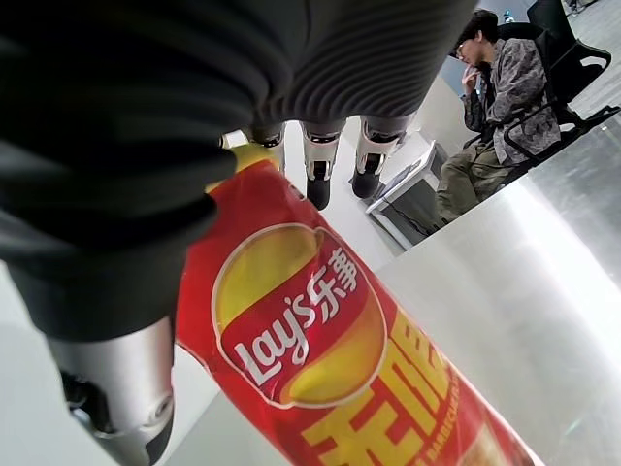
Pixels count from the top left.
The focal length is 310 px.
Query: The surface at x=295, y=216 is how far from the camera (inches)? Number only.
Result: 4.0
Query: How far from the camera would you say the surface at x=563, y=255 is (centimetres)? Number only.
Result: 28.2
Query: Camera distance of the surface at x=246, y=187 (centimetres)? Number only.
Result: 10.1
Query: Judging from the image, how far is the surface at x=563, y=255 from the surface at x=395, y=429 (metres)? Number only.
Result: 0.295
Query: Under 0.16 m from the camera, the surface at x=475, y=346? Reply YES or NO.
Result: NO.
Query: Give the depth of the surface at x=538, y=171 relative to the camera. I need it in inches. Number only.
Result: 18.1
